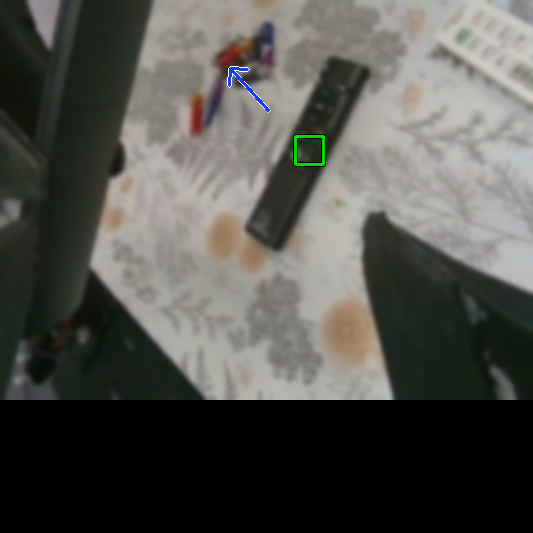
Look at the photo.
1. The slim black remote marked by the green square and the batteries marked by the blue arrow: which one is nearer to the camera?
The slim black remote.
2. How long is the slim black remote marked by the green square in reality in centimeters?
14.8 cm.
